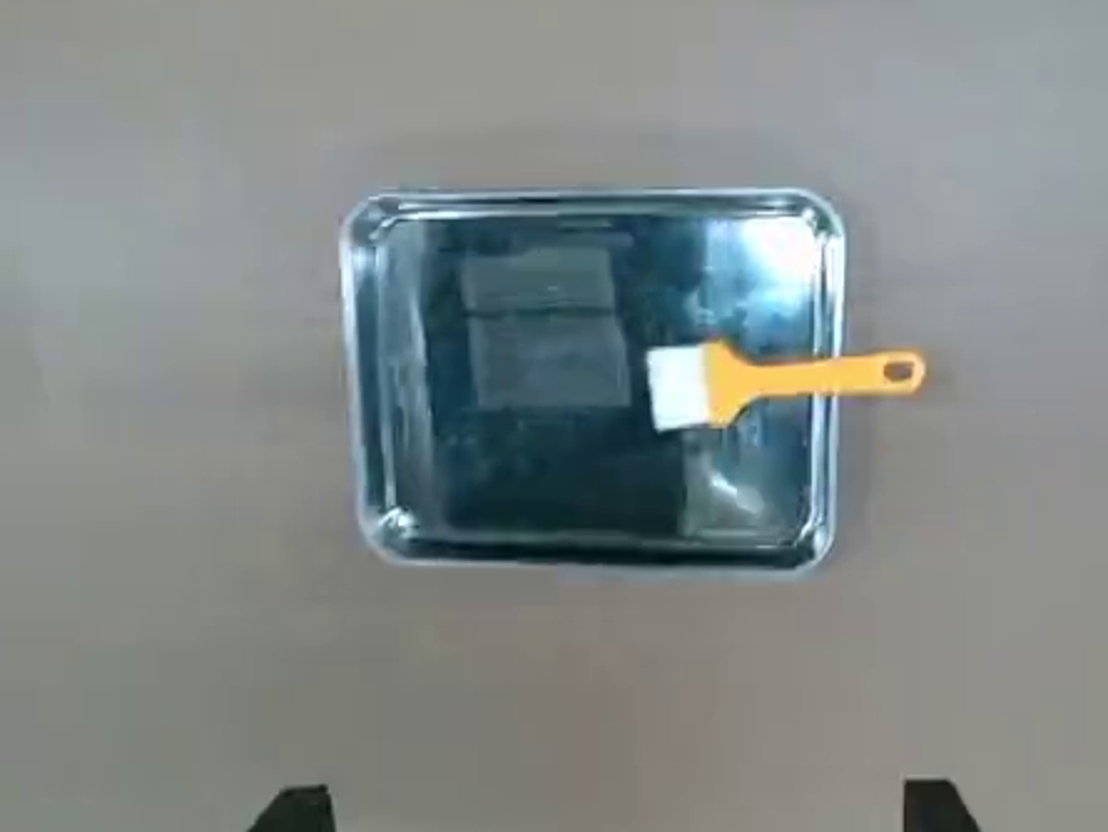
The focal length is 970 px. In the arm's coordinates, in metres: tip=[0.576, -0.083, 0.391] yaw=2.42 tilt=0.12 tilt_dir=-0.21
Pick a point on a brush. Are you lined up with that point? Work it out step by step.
Brush: pixel (703, 384)
Where the gripper would land: (743, 425)
Gap right in the image ≈ -0.021 m
Gap up in the image ≈ 0.023 m
Image right, in the arm's axes = (cos(yaw), sin(yaw)) = (cos(2.42), sin(2.42)) = (-0.751, 0.661)
Image up, in the arm's axes = (-sin(yaw), cos(yaw)) = (-0.661, -0.751)
Move = gap right * image right + gap up * image up = -0.021 * (-0.751, 0.661) + 0.023 * (-0.661, -0.751) = (0.001, -0.031) m
New position = tip + move = (0.576, -0.083) + (0.001, -0.031) = (0.577, -0.114) m
Distance to move = sqrt(0.001^2 + (-0.031)^2) = 0.031 m
Lined up (within 0.02 m)? 0.031 >= 0.02, so no
